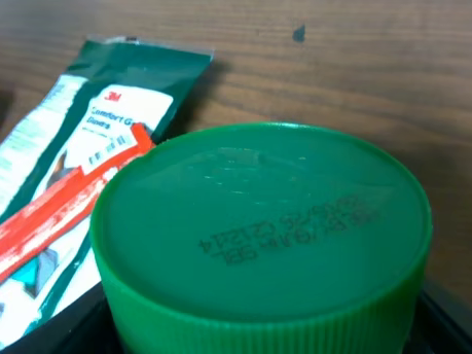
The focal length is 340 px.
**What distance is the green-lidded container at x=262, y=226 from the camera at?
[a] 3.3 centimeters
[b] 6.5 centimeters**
[b] 6.5 centimeters

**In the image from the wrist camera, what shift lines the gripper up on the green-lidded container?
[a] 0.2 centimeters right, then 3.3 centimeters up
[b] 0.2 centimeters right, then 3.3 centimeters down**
[a] 0.2 centimeters right, then 3.3 centimeters up

